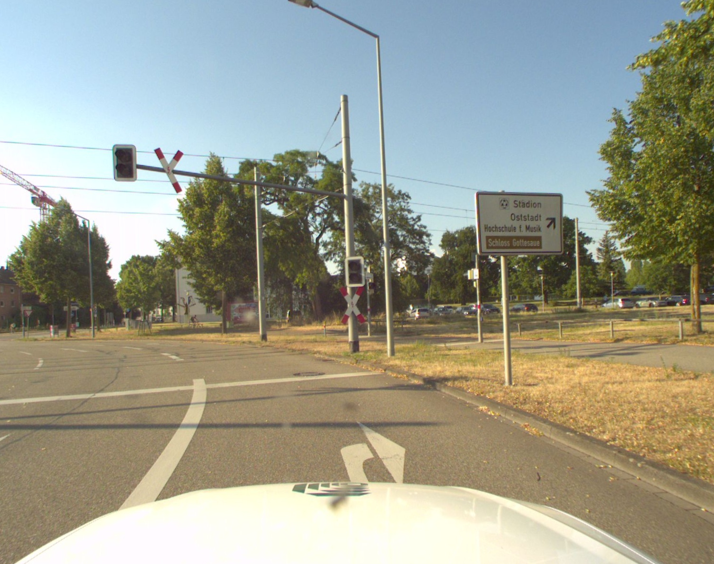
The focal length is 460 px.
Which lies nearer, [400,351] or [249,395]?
[249,395]

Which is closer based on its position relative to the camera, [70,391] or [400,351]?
[70,391]

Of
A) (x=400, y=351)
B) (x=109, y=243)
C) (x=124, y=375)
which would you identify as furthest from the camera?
(x=109, y=243)

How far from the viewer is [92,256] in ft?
134

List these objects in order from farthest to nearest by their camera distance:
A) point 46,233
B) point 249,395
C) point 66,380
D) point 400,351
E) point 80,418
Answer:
point 46,233
point 400,351
point 66,380
point 249,395
point 80,418

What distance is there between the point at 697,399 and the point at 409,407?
13.3 feet

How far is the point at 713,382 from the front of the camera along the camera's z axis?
8.04 meters

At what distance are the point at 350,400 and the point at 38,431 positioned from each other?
4.62 meters

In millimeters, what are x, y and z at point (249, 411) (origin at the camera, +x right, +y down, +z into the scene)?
(-1683, 1981, 6955)

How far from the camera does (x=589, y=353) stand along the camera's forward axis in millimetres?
12700

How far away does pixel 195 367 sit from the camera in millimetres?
13183

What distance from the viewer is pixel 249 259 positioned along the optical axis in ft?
91.4

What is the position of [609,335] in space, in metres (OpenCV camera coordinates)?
(8.81, 1.90, 16.87)

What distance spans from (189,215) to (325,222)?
9.34 m

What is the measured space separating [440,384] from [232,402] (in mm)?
3797

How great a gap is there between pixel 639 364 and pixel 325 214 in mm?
24834

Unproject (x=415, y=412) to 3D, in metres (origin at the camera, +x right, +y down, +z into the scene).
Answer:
(0.82, 1.88, 6.68)

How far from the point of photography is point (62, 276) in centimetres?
3725

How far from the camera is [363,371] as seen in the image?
11.4 meters

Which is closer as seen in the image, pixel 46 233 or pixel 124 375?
pixel 124 375

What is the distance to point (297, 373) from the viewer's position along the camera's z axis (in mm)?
11187

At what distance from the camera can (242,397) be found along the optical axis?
8009 millimetres

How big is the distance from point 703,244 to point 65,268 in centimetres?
4068
